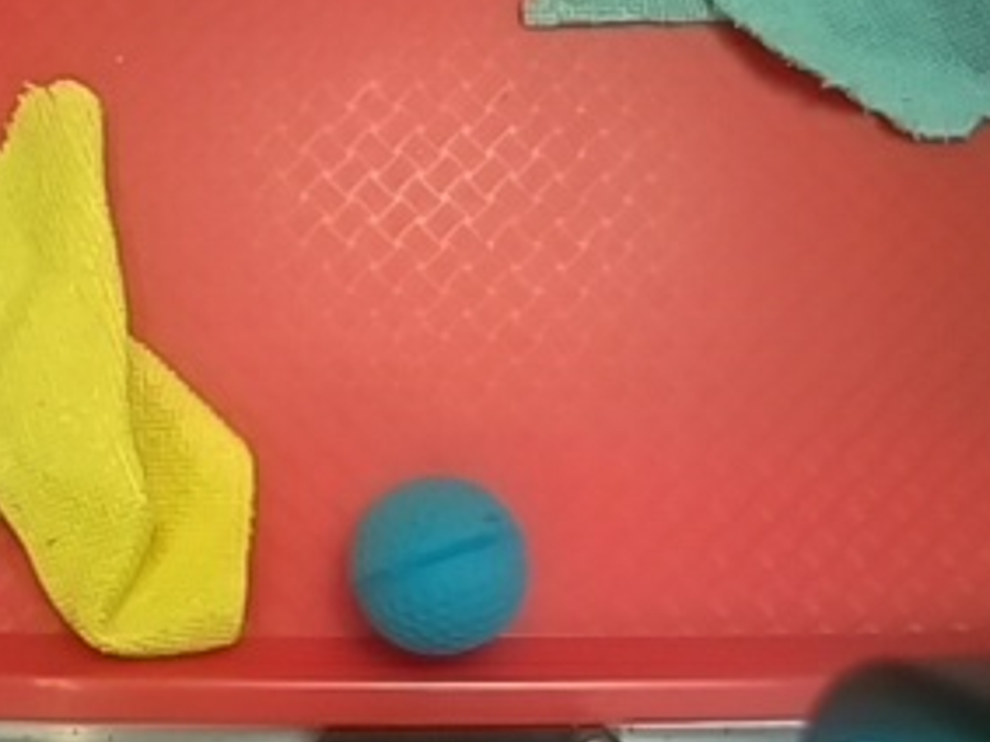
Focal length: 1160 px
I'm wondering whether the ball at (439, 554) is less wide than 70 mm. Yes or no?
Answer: Yes.
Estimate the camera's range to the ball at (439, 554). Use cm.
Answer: Approx. 25.2 cm.
